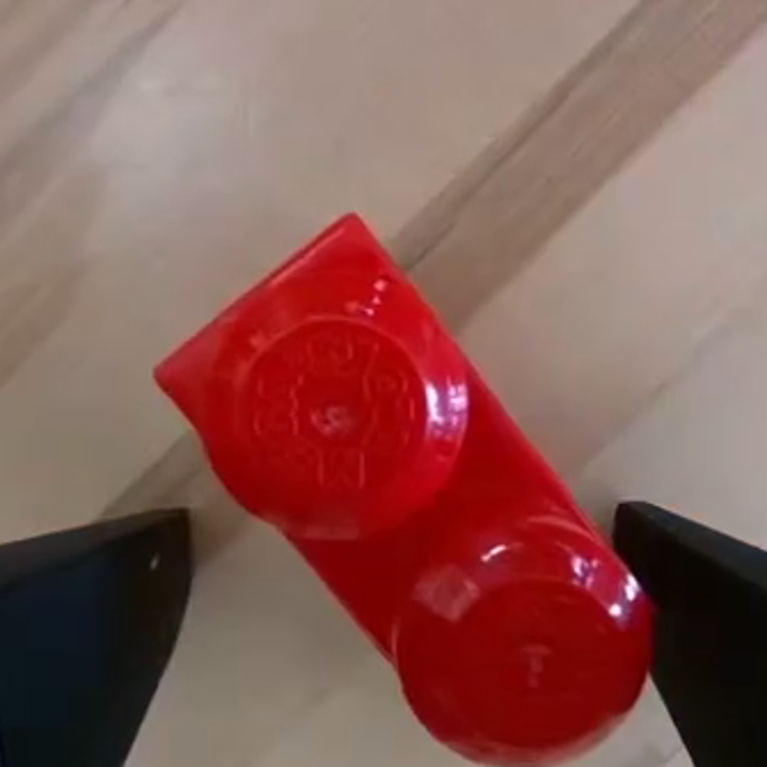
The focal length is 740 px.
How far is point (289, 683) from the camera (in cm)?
10.8
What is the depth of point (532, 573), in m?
0.070
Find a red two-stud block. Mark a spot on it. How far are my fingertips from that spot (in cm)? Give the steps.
Where the fingertips would meet: pixel (392, 539), depth ≈ 11.0 cm
Red two-stud block: pixel (369, 449), depth ≈ 6.9 cm
Forward = object depth - fingertip depth = 6.9 - 11.0 = -4.1 cm
Right of the fingertips ≈ -0.6 cm
Down from the fingertips ≈ -1.5 cm
Distance = √(forward² + right² + down²) = √((-4.1)² + (-0.6)² + (-1.5)²) = 4.4 cm
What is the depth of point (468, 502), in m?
0.080
